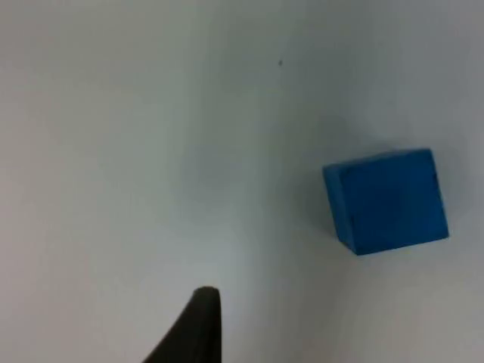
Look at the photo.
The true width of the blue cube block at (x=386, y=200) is 6.0 cm.
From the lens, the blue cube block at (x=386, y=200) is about 23.8 cm away.
